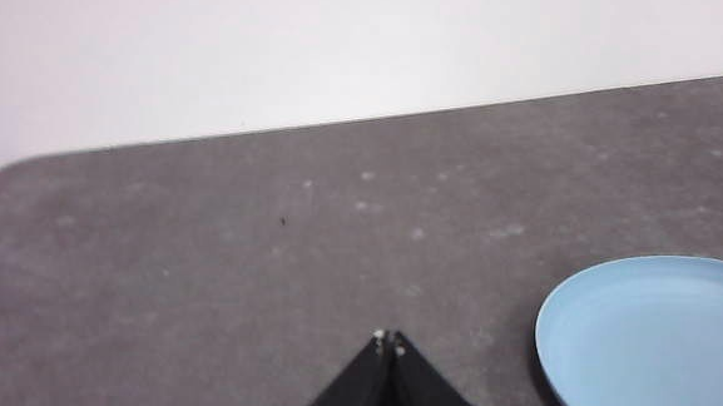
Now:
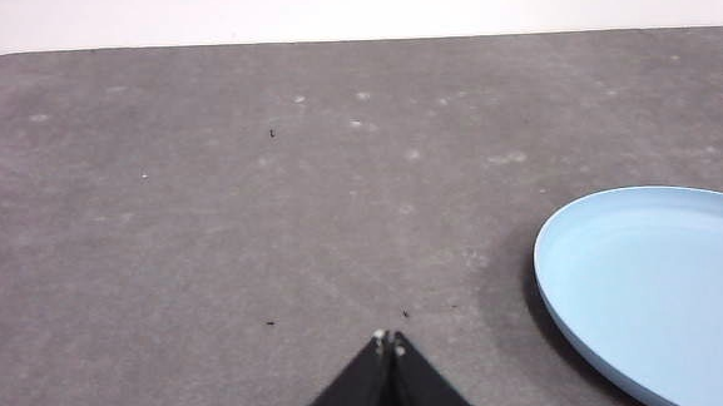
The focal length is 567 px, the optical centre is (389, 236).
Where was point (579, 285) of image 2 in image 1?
[581, 359]
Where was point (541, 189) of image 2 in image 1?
[541, 261]
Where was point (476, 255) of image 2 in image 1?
[482, 333]
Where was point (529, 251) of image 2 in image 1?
[531, 327]
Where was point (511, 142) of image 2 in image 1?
[510, 214]
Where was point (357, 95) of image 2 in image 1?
[361, 176]
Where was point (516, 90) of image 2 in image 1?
[512, 160]
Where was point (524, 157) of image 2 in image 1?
[522, 229]
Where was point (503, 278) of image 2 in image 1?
[508, 357]
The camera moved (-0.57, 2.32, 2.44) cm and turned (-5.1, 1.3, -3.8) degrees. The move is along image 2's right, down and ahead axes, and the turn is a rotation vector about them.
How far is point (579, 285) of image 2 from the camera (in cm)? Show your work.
Match in image 1: (581, 359)
Lens distortion: small
Corrected for the turn = (581, 359) rotated by (5.1, -1.3, 3.8) degrees = (557, 318)
Parallax in y = 318 - 285 = 33 px
Pixels from centre = 318 - 236 = 82 px
Depth = (focal length × move down - pixels from centre × move ahead) / parallax = (567 × 2.32 - 82 × 2.44) / 33 = (1315.44 - 200.08) / 33 = 1115.36 / 33 = 33.8 cm
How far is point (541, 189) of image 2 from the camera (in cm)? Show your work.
Match in image 1: (541, 261)
Lens distortion: small
Corrected for the turn = (541, 261) rotated by (5.1, -1.3, 3.8) degrees = (527, 220)
Parallax in y = 220 - 189 = 31 px
Pixels from centre = 220 - 236 = -16 px
Depth = (focal length × move down - pixels from centre × move ahead) / parallax = (567 × 2.32 - (-16) × 2.44) / 31 = (1315.44 - (-39.04)) / 31 = 1354.48 / 31 = 43.7 cm
